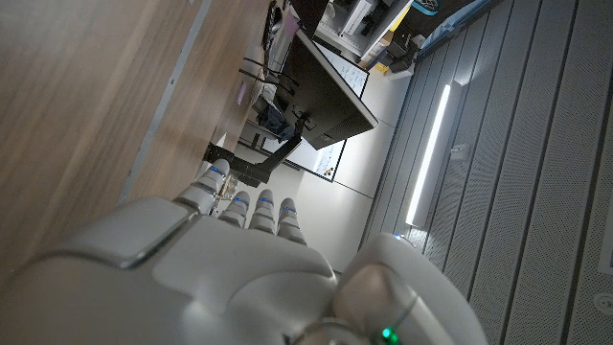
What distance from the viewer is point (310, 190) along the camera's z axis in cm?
231.0

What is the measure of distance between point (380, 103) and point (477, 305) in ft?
6.06

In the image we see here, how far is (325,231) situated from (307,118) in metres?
1.62

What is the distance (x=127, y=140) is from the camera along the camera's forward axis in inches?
8.56

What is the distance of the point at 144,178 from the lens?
28.2 centimetres

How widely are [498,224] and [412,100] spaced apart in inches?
59.33

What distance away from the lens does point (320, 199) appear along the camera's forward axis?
2.33 meters

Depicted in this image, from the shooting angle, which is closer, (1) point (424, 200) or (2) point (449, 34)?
(1) point (424, 200)

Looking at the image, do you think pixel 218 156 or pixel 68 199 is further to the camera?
pixel 218 156

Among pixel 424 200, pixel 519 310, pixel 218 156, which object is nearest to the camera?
pixel 218 156

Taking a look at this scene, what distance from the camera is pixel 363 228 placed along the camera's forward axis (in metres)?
2.42

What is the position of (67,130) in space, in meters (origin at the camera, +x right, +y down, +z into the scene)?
(-0.165, -0.030, 0.149)

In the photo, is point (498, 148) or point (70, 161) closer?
point (70, 161)

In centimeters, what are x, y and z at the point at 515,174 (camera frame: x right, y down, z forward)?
(125.1, -1.5, 124.4)

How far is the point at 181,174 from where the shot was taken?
1.408 ft

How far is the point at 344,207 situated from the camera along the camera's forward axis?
2381 millimetres

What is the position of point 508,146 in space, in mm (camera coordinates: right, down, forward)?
(1294, -183, 1335)

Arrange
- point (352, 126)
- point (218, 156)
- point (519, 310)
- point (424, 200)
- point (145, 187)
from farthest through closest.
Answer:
point (424, 200), point (519, 310), point (352, 126), point (218, 156), point (145, 187)

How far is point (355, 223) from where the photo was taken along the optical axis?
2.40 m

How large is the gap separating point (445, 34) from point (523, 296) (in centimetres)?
211.8

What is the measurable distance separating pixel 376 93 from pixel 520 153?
1.40m

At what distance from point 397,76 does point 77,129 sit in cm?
264.8

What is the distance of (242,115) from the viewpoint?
1.04 m
